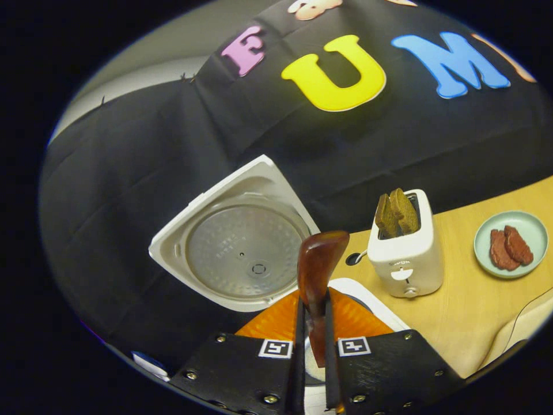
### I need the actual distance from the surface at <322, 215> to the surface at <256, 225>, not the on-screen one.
~0.542 m

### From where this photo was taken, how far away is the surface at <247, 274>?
~0.254 m

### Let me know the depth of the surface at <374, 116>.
~0.433 m

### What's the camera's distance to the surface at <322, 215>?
~0.733 m

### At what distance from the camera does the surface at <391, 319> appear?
~0.149 m

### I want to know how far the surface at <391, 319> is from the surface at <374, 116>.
~0.567 m

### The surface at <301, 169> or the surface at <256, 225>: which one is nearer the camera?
the surface at <256, 225>

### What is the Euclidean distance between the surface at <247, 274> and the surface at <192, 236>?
~0.100 m

